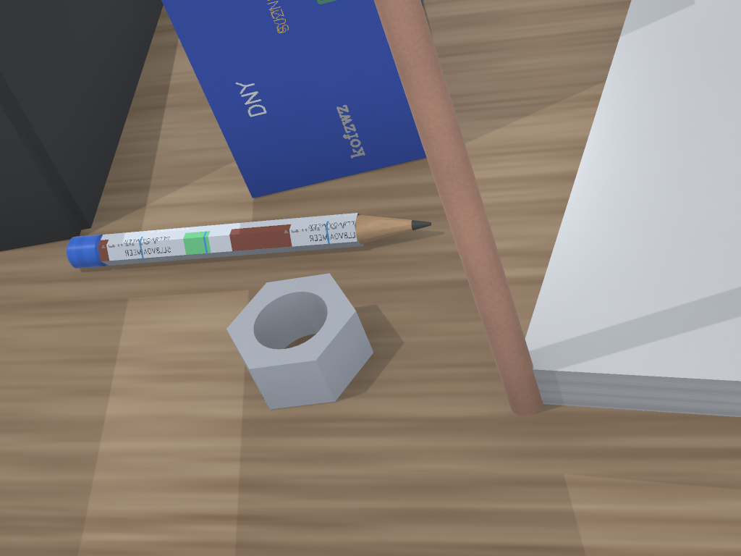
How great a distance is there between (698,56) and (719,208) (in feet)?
0.220

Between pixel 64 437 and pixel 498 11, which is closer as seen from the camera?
pixel 64 437

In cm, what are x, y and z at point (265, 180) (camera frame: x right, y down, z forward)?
(-3.3, -3.1, 42.9)

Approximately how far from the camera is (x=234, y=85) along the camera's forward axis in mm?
404

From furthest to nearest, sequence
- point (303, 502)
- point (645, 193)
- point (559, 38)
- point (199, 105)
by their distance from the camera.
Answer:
1. point (199, 105)
2. point (559, 38)
3. point (645, 193)
4. point (303, 502)

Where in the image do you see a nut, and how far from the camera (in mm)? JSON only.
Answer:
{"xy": [291, 321], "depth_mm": 378}

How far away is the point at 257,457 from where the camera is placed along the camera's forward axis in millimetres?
355

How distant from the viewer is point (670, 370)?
319 millimetres

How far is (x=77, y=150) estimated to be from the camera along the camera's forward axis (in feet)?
1.468

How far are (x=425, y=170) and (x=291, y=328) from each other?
74mm

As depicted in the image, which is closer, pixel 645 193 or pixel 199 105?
pixel 645 193

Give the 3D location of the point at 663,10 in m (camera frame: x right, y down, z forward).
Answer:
(0.091, -0.083, 0.421)

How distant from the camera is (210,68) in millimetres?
400

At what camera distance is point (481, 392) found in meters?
0.349

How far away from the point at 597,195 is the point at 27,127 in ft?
0.581

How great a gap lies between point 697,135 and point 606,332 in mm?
75

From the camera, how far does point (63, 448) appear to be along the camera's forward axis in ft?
1.242

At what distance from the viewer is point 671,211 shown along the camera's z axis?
1.171 ft
